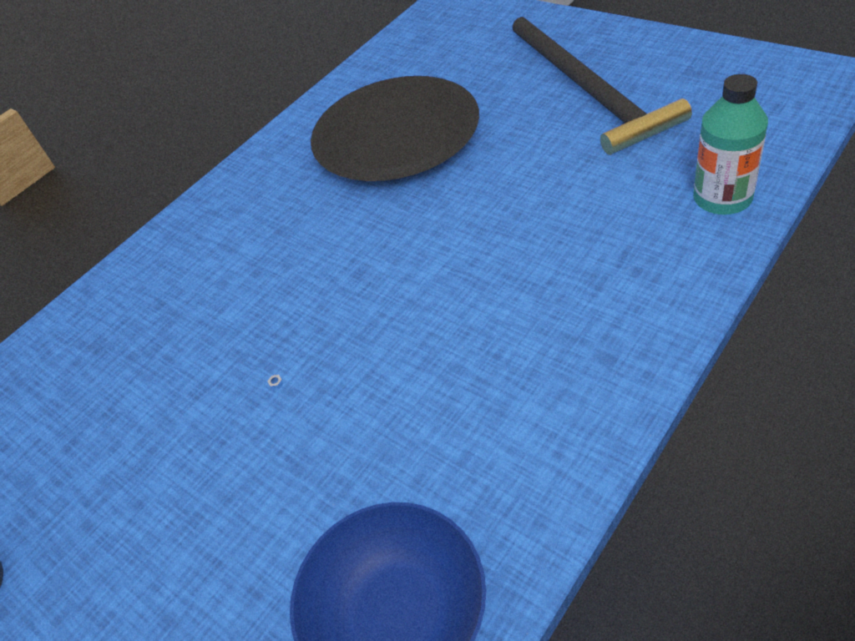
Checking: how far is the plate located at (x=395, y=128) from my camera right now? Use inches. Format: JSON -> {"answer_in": 39.6}
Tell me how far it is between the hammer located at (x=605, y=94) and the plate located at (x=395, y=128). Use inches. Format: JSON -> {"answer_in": 10.7}
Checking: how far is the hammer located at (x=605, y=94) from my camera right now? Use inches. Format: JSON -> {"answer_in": 37.0}
